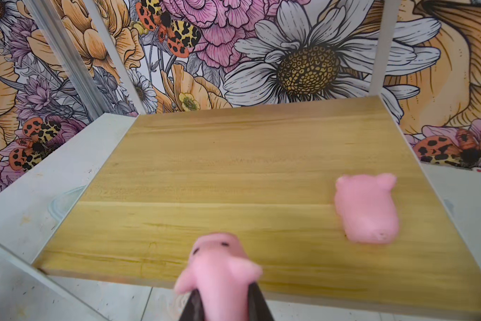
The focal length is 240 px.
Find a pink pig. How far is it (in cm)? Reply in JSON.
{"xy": [364, 205], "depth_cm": 13.7}
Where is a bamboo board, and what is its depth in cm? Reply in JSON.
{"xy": [239, 171], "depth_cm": 21.1}
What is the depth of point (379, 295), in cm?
12.6
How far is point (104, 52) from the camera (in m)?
0.616
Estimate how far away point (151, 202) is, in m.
0.204
